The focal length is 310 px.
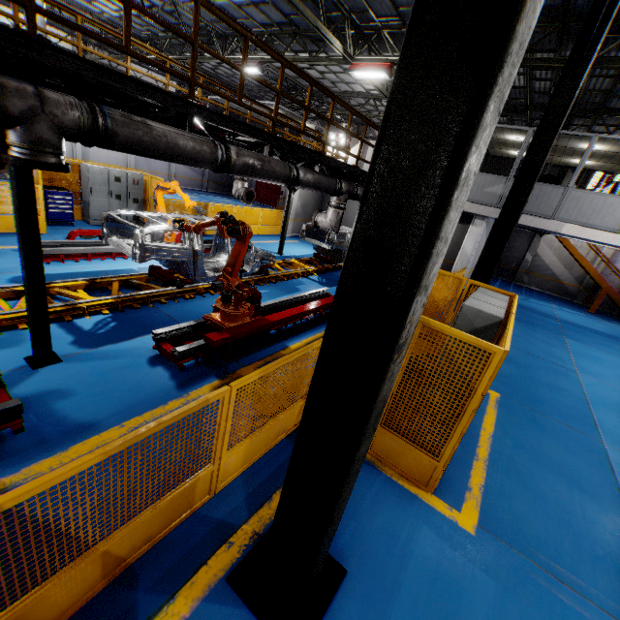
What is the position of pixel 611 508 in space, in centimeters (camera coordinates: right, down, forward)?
(454, 298, 467)

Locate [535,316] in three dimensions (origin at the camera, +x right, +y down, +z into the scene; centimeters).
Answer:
(1087, 30, 1496)

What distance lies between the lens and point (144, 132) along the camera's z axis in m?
4.16

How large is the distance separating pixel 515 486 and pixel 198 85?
7943 millimetres

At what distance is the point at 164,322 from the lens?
672 cm

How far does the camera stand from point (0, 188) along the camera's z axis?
901 centimetres

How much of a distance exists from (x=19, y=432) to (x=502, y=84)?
17.7 ft

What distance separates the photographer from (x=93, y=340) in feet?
18.3

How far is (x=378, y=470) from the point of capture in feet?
14.2

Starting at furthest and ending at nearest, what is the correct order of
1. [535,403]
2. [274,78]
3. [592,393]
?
1. [274,78]
2. [592,393]
3. [535,403]

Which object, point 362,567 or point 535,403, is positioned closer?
point 362,567

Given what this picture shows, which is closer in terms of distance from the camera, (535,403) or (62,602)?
(62,602)

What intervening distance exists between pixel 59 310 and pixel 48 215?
294 inches

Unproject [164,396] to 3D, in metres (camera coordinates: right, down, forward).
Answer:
(-2.21, 1.32, 4.71)

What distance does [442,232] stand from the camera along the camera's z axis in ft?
4.95

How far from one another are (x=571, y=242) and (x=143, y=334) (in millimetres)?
26243

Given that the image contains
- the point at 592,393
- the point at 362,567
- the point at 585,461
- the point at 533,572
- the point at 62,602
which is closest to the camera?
the point at 62,602

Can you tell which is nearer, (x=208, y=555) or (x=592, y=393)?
(x=208, y=555)

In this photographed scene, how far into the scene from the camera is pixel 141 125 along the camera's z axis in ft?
13.6

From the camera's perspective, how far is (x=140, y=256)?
21.6 feet

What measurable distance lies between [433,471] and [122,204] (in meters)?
14.5

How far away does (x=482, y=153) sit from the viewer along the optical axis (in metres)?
1.55

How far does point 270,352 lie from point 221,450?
335 centimetres
